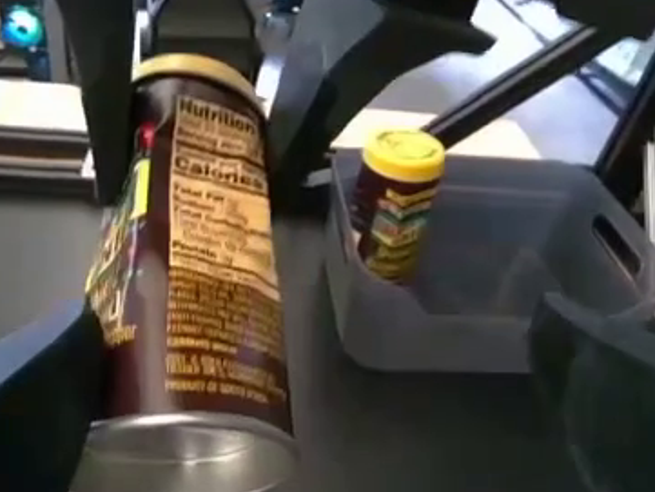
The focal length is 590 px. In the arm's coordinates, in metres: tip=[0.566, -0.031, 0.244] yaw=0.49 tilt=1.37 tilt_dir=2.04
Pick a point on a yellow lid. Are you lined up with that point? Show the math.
Yellow lid: at (405, 157)
Going straight down, the gripper lands at: (305, 385)
Error right in the picture ≈ 0.082 m
Error up in the picture ≈ 0.242 m
Picture right, in the arm's axes = (cos(yaw), sin(yaw)) = (cos(0.49), sin(0.49)) = (0.882, 0.471)
Picture up, in the arm's axes = (-sin(yaw), cos(yaw)) = (-0.471, 0.882)
Move = error right × picture right + error up × picture up = 0.082 × (0.882, 0.471) + 0.242 × (-0.471, 0.882) = (-0.042, 0.252) m
Goal = tip + move = (0.566, -0.031) + (-0.042, 0.252) = (0.524, 0.221) m
Distance to move = √((-0.042)² + 0.252²) = 0.255 m
Lined up (within 0.02 m)? 0.255 ≥ 0.02, so no
